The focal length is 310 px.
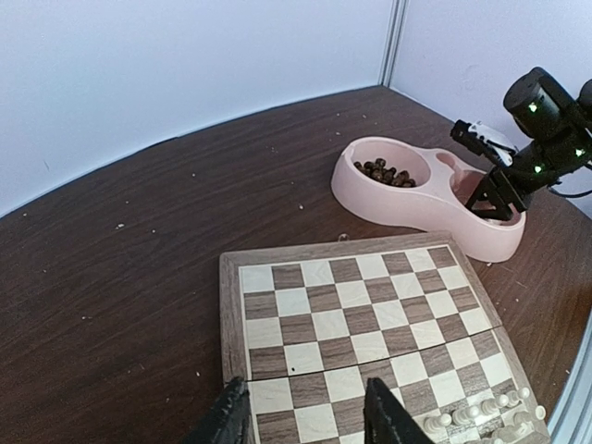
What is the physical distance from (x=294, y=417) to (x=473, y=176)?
43.1 cm

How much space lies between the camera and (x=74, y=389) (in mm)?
224

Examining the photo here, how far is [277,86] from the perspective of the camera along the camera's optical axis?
643mm

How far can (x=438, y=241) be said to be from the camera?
36.2 cm

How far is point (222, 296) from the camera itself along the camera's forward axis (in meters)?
0.29

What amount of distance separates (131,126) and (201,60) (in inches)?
6.94

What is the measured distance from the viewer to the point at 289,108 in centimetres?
64.2

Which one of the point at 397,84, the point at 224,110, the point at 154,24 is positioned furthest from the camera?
the point at 397,84

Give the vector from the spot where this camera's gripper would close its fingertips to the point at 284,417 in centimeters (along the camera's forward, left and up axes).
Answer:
(12.5, 1.7, -9.5)

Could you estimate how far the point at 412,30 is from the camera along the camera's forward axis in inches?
27.68

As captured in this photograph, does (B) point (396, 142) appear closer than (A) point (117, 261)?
No

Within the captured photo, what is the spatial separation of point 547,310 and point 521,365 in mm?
106

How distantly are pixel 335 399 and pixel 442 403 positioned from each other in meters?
0.10

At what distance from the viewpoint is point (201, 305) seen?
1.015ft

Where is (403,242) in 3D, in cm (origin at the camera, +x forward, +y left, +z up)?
(35.8, -11.9, -1.4)

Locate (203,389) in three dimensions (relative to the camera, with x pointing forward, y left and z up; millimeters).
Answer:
(249, 92, -144)

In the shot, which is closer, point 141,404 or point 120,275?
point 141,404

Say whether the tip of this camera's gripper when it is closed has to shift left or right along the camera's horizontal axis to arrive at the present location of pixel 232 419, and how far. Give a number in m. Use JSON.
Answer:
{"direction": "left", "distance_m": 0.020}

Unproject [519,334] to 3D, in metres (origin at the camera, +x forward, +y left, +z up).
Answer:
(0.300, -0.260, -0.124)

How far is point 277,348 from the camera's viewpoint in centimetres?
26.0

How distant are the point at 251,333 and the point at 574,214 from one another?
0.66 metres

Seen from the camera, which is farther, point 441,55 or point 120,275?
point 441,55

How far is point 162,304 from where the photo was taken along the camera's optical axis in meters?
0.30

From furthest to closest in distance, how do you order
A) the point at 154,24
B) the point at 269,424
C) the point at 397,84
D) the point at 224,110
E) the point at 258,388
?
1. the point at 397,84
2. the point at 224,110
3. the point at 154,24
4. the point at 258,388
5. the point at 269,424

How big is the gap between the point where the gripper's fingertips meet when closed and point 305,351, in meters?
0.17

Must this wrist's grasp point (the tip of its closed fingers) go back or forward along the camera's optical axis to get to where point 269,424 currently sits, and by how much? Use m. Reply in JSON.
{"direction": "forward", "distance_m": 0.120}

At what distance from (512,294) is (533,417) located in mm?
176
